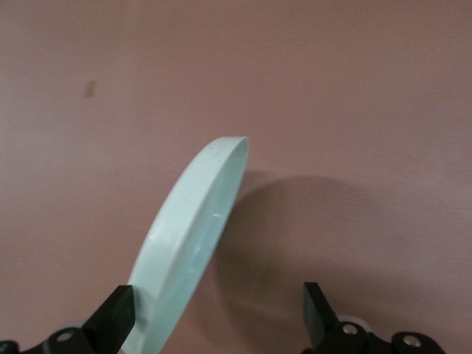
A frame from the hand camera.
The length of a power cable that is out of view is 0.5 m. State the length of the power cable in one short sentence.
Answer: The power cable is 0.5 m long.
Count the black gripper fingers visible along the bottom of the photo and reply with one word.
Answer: Two
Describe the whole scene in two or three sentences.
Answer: A pale green, plate-like object stands tilted on its edge beside the left black gripper finger. Another black finger is at the lower right, and a soft shadow falls on the plain pinkish-brown surface behind.
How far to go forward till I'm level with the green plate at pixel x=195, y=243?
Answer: 11.5cm
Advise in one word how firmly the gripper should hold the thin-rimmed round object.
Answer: Gently
